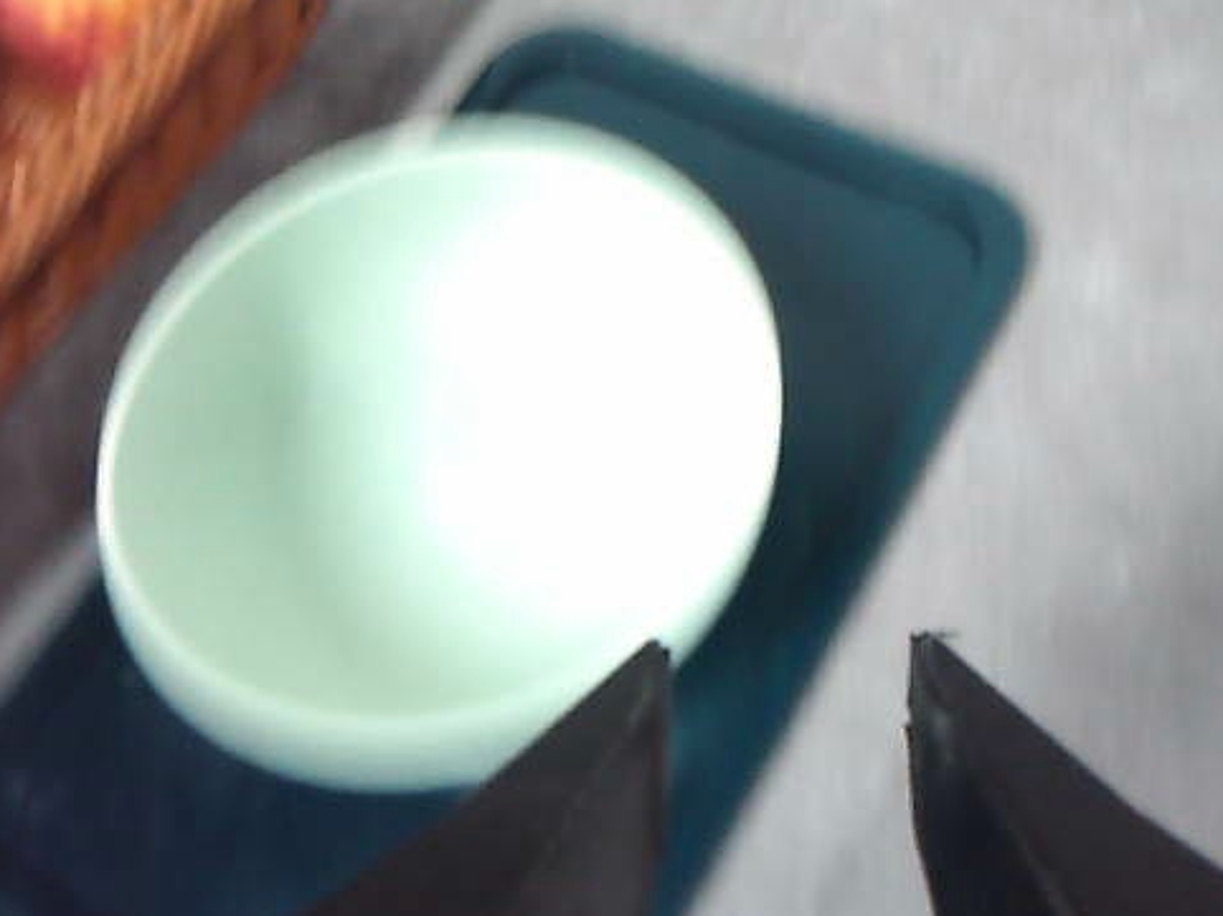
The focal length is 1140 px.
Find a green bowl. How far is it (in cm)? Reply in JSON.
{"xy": [440, 447], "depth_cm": 26.8}
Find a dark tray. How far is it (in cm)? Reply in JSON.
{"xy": [123, 848], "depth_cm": 24.6}
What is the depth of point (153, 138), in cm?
27.4
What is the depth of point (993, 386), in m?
0.279
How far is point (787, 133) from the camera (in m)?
0.307
